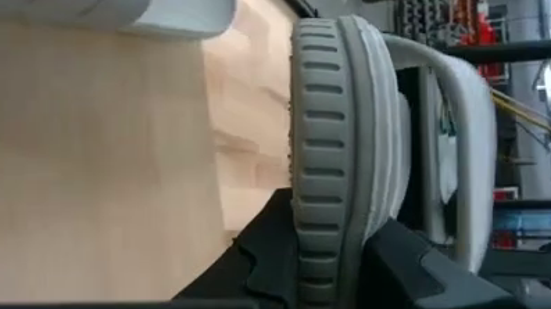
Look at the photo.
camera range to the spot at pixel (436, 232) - 96.7 centimetres
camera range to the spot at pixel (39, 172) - 22.5 centimetres
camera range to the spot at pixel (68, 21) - 19.6 centimetres
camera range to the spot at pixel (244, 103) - 51.5 centimetres
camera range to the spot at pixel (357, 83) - 8.6 centimetres
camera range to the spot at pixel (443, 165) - 107.0 centimetres
